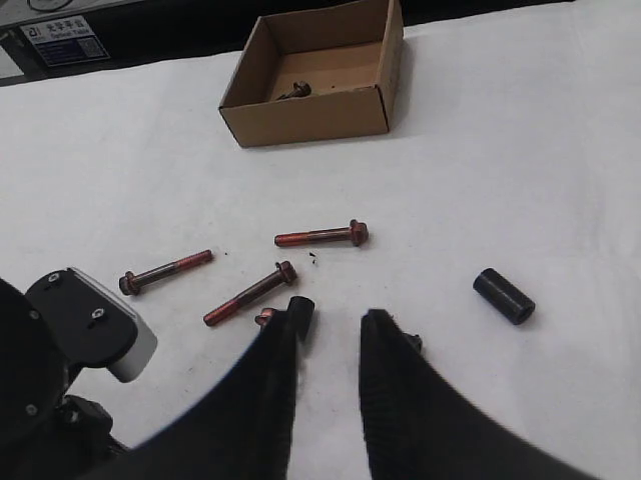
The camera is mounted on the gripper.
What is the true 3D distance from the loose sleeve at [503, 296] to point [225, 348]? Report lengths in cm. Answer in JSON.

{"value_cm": 18.5}

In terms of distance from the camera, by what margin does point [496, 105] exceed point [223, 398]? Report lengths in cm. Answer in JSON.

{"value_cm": 34.7}

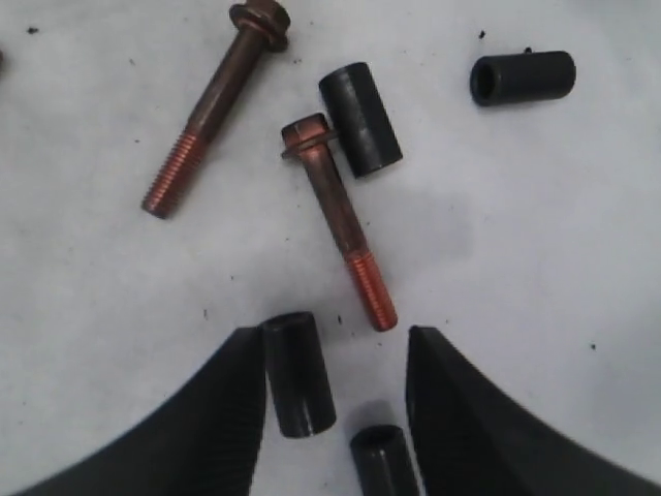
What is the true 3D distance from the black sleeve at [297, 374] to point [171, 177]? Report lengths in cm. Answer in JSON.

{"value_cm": 6.7}

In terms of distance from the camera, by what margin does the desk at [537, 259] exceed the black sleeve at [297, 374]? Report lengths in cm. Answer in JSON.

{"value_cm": 4.4}

